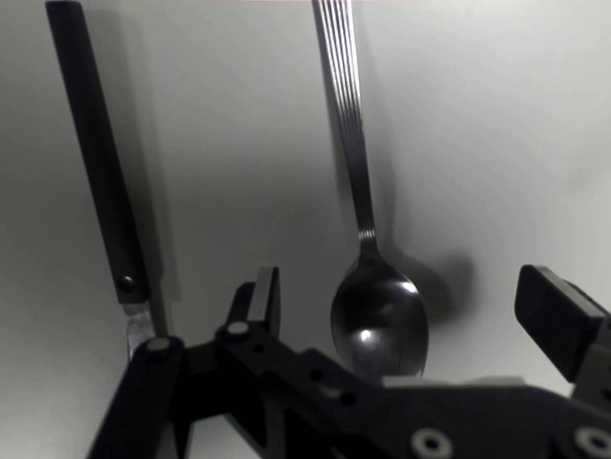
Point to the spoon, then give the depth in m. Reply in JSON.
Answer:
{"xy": [372, 275], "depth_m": 0.188}

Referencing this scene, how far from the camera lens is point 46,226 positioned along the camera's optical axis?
196 millimetres

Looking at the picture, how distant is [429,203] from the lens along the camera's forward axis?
189 millimetres

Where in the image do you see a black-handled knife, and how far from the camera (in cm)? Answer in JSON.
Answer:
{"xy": [98, 166], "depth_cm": 17.8}

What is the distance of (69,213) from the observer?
0.19 meters

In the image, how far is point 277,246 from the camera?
19.7cm

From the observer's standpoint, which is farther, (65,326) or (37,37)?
(65,326)

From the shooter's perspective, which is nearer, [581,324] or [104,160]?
[581,324]

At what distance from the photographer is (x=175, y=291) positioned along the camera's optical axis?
0.21 m

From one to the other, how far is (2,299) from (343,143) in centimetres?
16.4

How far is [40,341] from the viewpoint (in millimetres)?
217

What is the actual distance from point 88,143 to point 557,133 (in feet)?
0.58

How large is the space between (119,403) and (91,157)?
0.12m

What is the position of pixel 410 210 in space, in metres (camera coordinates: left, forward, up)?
(-0.043, 0.190, 0.008)

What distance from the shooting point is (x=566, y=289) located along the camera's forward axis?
5.37 inches

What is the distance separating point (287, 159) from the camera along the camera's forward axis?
0.602 ft

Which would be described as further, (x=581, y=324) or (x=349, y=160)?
(x=349, y=160)

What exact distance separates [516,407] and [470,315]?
13.1cm

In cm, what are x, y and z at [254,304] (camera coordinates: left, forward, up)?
(1.5, 13.3, -2.1)
